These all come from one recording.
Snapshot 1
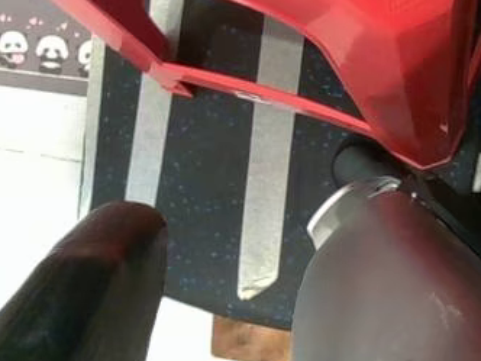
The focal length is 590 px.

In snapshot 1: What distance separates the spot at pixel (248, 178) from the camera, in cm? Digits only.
64.0

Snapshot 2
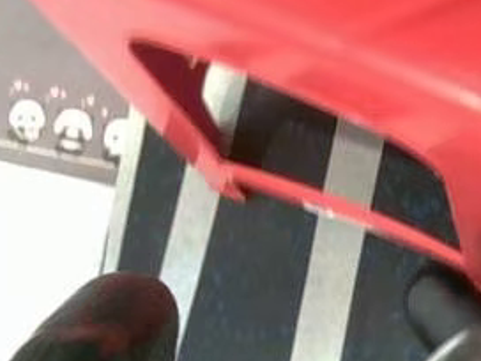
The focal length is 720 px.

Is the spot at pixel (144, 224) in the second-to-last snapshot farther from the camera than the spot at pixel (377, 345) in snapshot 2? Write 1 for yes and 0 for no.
0

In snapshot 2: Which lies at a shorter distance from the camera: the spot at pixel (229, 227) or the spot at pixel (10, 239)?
spot at pixel (229, 227)

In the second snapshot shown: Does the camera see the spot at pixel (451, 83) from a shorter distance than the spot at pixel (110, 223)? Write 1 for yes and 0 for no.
1

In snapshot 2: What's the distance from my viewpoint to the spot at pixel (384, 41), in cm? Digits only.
22.5

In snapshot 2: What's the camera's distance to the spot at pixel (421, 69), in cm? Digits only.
22.1

